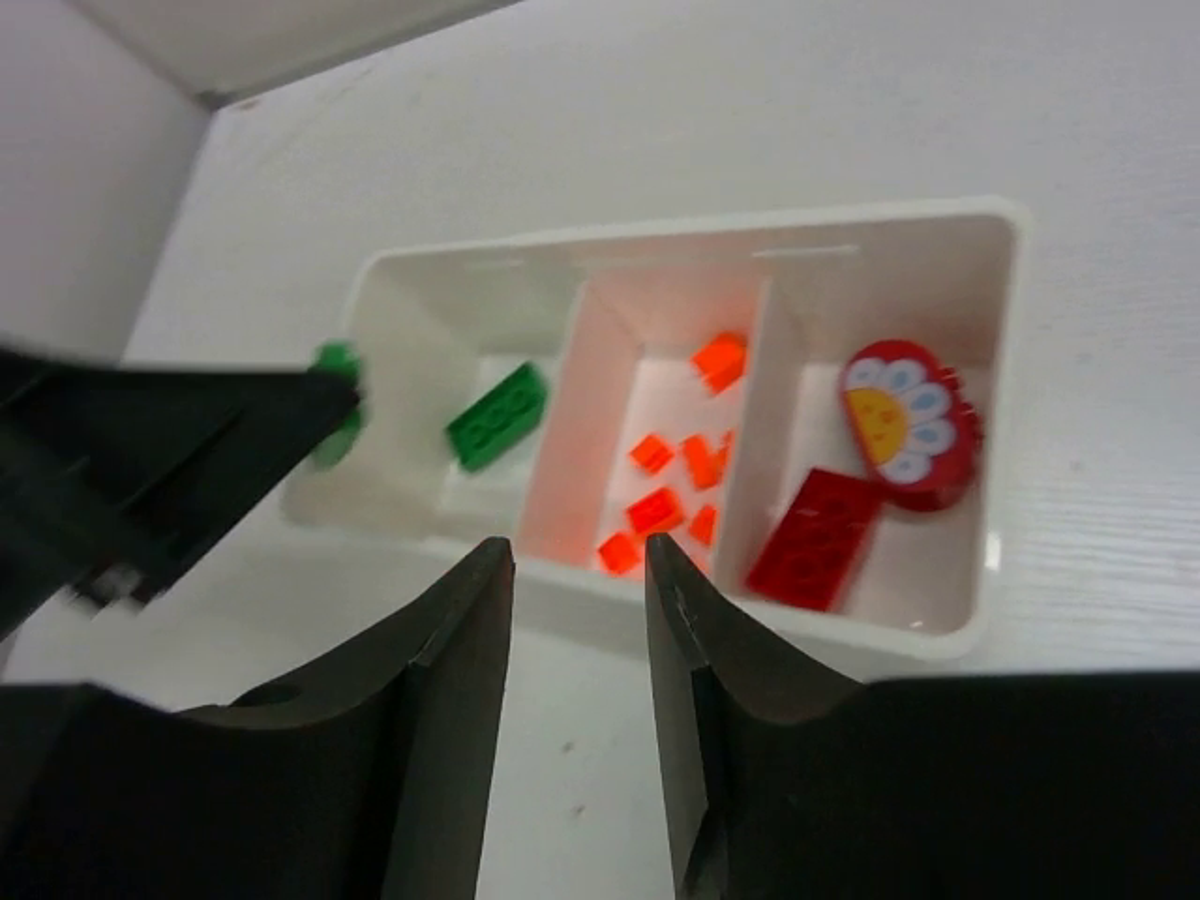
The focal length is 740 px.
**Question:** The arm must reach the red lego at pixel (810, 557), starting from the green brick at pixel (510, 411); which direction across the image is that, right or left?
**Answer:** right

**Question:** In a Cartesian frame with y pointing up over the image, would subtracting the y of the red lego at pixel (810, 557) from the y of the green brick at pixel (510, 411) give a positive or negative number?
**Answer:** positive

**Question:** If the camera were centred on the red lego at pixel (810, 557) and should pan to centre the green brick at pixel (510, 411), which pan direction would be an error, left or right?
**Answer:** right

**Question:** Suppose a radar at the camera lens pinged once. Would the echo off the green brick at pixel (510, 411) arrive after the echo off the red lego at pixel (810, 557)?
**Answer:** yes

